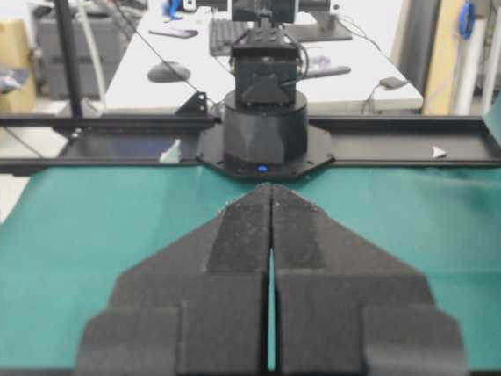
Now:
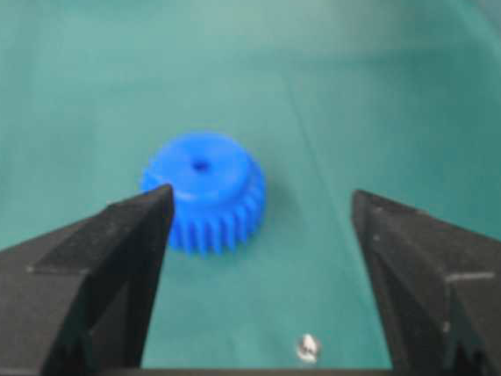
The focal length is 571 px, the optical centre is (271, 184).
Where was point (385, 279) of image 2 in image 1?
on the gripper
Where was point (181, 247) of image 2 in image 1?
out of view
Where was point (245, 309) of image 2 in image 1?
out of view
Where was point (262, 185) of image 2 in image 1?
hidden
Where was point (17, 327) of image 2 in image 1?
on the gripper
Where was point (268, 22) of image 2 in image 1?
[390, 238]
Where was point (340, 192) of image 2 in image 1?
out of view
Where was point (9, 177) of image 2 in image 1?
hidden
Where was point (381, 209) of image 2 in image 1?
on the gripper
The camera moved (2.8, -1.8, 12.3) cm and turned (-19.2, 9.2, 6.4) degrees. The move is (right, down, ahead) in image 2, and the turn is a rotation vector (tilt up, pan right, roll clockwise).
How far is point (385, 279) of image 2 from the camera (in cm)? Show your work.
In image 1: it moves with the camera, so can't triangulate
Depth ≈ 14.0 cm
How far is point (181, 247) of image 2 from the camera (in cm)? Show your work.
In image 1: out of view, so can't triangulate
Depth ≈ 36.5 cm
